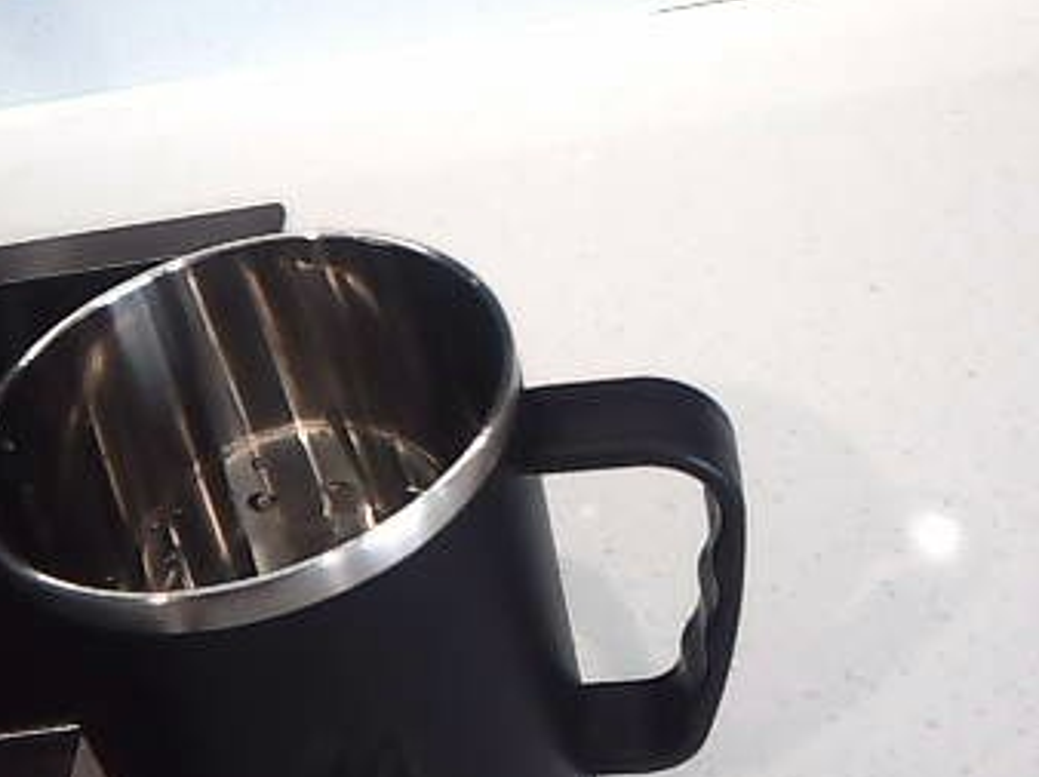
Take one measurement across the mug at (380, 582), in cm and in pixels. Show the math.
Real size ≈ 10.5 cm
Endpoints: (91, 736), (716, 406)
Size in pixels = sqrt((716 - 91)^2 + (736 - 406)^2) = 707 px
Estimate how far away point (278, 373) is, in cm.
25.0
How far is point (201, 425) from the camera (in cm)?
24.7
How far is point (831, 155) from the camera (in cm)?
44.0
